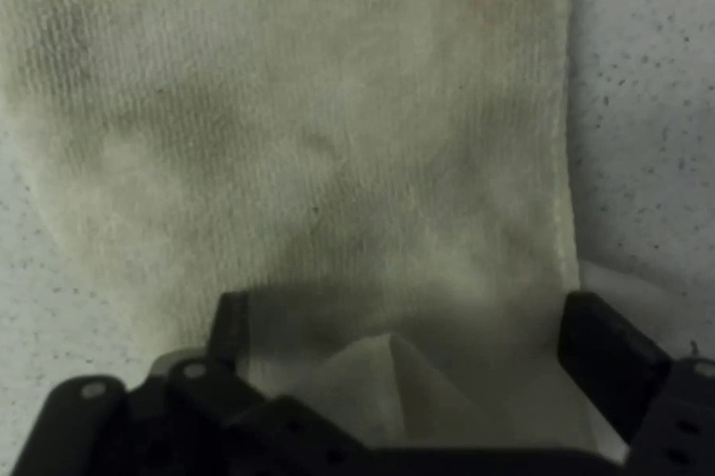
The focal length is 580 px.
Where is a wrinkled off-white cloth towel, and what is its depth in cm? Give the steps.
Position in the image: (284, 112)
Endpoints: (36, 199), (569, 199)
Span in pixels = 569 − 36 = 533 px
Real span ≈ 15.6 cm
Depth = focal length × real span ÷ span in pixels = 580 × 15.6 ÷ 533 = 17.0 cm
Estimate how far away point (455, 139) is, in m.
0.163
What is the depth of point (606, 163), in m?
0.173
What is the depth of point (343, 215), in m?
0.169
